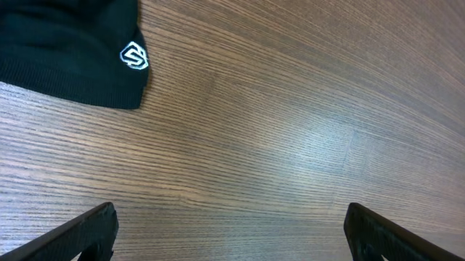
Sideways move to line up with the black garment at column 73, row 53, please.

Left: 8.5cm

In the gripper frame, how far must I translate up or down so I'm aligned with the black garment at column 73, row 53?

Up: 5.5cm

